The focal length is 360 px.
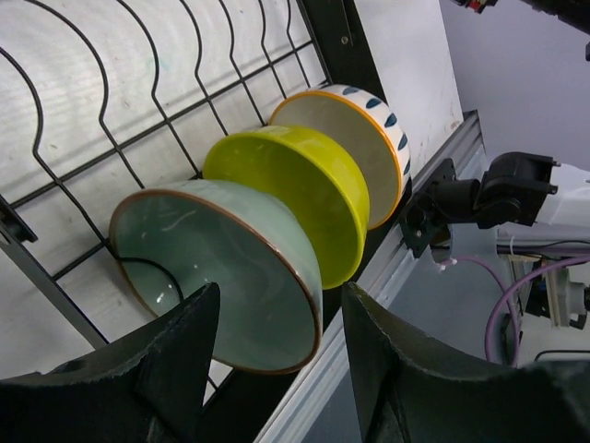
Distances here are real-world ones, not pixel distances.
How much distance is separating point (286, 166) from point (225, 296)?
83mm

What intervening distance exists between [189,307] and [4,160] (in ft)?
0.45

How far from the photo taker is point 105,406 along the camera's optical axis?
5.7 centimetres

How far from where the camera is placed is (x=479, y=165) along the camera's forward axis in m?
0.73

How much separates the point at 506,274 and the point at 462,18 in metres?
0.58

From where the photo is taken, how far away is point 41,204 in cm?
18.2

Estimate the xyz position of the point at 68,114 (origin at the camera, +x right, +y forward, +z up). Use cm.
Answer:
(-12.6, 19.2, 5.9)

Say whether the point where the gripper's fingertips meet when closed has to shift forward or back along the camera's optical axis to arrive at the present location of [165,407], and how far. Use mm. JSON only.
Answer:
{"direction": "back", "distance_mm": 65}

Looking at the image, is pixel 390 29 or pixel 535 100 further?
pixel 535 100

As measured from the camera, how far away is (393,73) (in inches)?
18.74

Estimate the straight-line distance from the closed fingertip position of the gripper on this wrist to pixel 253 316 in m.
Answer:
0.06

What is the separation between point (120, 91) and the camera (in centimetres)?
21.3

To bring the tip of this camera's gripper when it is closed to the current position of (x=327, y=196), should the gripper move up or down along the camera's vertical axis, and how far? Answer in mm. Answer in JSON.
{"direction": "up", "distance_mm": 40}

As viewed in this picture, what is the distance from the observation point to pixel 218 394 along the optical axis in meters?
0.24

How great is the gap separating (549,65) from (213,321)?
73.4 centimetres

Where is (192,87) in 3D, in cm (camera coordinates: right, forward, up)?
(-7.6, 25.0, 9.6)

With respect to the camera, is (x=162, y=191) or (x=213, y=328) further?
(x=162, y=191)

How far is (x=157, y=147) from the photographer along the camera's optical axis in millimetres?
230

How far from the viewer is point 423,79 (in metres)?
0.55

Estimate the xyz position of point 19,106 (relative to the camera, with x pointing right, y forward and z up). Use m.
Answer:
(-0.140, 0.177, 0.059)

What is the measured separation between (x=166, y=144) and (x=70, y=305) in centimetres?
11.1

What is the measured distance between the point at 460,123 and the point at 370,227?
0.51 m

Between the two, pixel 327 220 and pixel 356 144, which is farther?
pixel 356 144

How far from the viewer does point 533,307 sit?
56.96 inches

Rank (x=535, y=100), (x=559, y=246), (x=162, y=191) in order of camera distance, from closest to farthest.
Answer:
(x=162, y=191) < (x=535, y=100) < (x=559, y=246)

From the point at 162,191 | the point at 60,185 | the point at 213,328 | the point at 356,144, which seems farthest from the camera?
the point at 356,144

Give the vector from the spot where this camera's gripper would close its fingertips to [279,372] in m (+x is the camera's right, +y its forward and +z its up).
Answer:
(-0.003, 0.045, -0.055)
